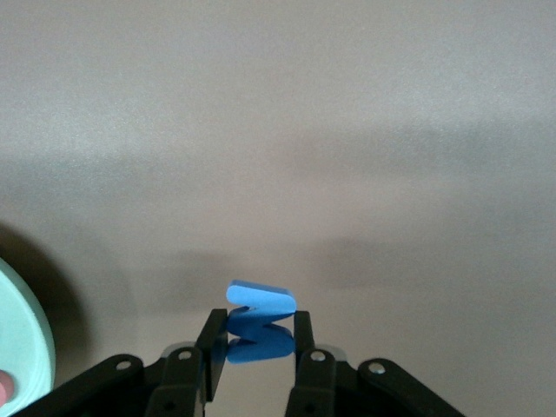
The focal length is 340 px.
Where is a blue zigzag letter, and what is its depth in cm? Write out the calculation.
Location: (265, 340)
Edge pixels: (261, 284), (261, 360)
Span in pixels = 360 − 284 = 76 px
Actual span ≈ 3.4 cm
Distance from the camera = focal length × actual span / span in pixels = 340 × 3.4 / 76 = 15.2 cm
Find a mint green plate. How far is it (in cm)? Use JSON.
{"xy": [28, 358], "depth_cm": 24.8}
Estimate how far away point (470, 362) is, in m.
0.261
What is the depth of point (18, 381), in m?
0.252
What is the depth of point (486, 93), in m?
0.220
